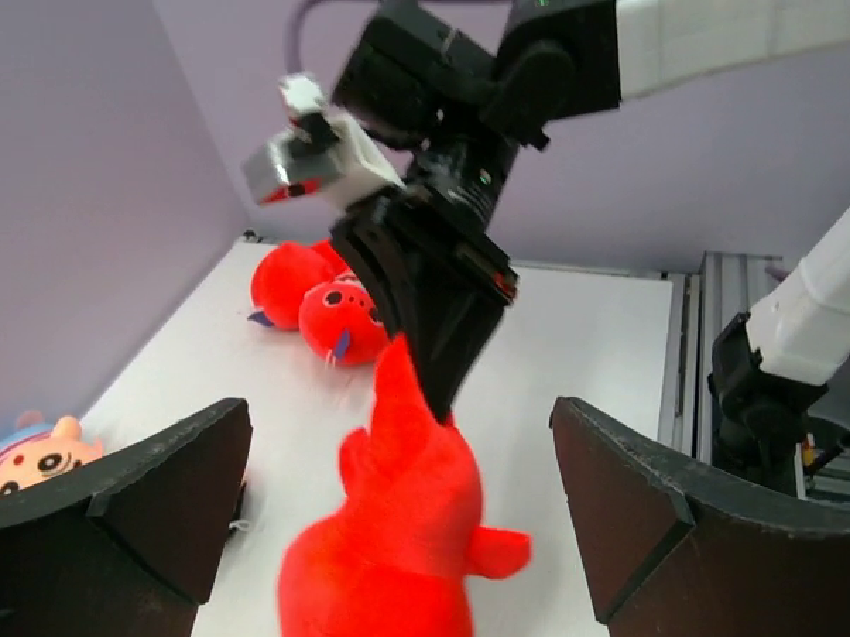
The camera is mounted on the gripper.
Prompt: Please say distance from gripper finger tip until the bright red stuffed toy at pixel (372, 596). Answer in mm. Leave out the unit.
Response: 165

